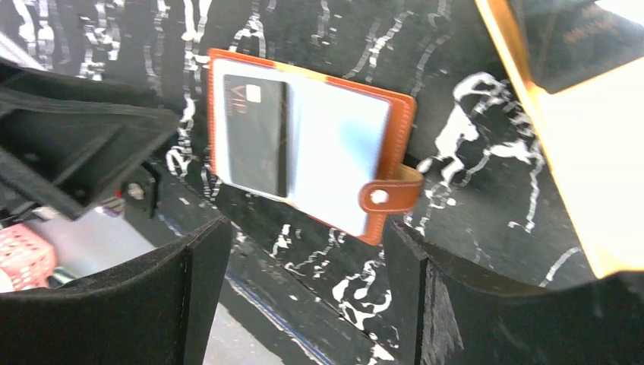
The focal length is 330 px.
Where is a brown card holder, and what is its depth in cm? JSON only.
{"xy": [387, 197], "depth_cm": 18.6}
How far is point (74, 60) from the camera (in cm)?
34.8
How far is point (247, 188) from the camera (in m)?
0.26
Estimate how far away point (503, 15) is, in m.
0.13
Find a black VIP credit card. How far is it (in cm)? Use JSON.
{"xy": [256, 95], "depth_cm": 22.4}
